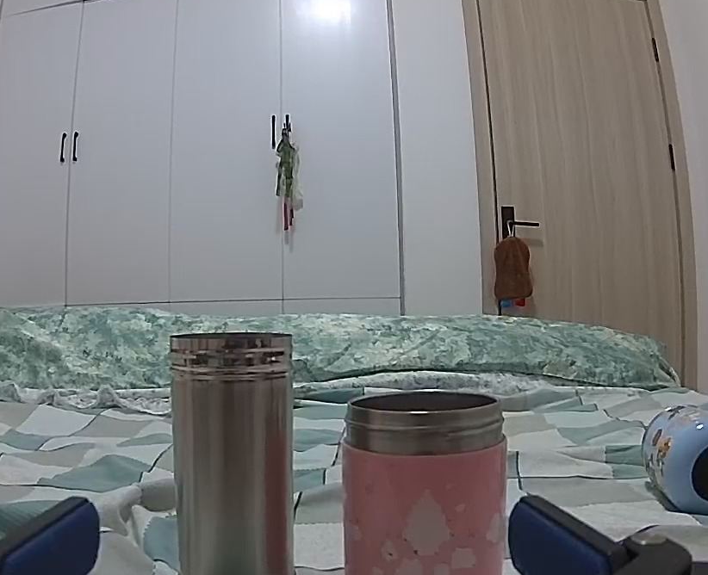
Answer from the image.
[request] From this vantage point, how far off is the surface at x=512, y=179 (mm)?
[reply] 2448 millimeters
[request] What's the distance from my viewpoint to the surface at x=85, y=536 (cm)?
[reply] 12.0 centimeters
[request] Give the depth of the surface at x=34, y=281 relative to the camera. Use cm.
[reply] 238.2 centimeters
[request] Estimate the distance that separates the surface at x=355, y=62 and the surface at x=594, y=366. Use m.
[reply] 1.717 meters
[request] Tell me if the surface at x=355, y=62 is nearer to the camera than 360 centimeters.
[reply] Yes
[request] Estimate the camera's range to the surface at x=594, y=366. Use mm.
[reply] 1185 millimeters
